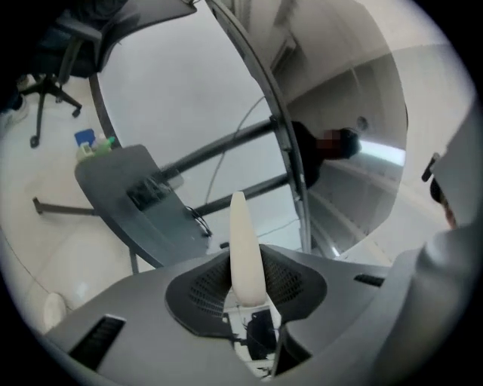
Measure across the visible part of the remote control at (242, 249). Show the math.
Real span ≈ 2.3 cm
Endpoints: (230, 251), (259, 247)
Apparent span = √((259 − 230)² + (251 − 247)²) = 29 px
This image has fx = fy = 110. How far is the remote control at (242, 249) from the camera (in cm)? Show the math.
Depth = focal length × real span / apparent span = 110 × 2.3 / 29 = 8.7 cm
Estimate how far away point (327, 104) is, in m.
0.17
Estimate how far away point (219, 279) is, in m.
0.08
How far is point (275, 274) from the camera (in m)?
0.07
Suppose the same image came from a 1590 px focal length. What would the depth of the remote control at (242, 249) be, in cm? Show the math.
Depth = focal length × real span / apparent span = 1590 × 2.3 / 29 = 126.1 cm
